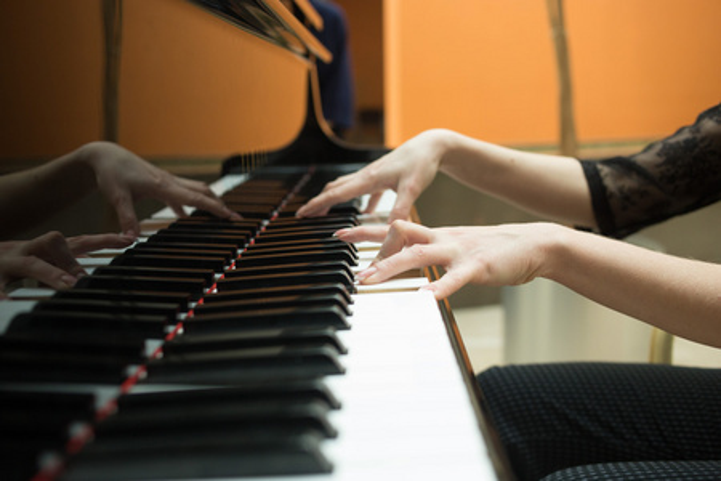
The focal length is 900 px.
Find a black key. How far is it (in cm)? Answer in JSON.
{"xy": [217, 419], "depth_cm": 36.2}
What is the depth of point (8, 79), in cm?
38.6
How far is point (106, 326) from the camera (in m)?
0.409
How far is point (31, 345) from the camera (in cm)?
38.8
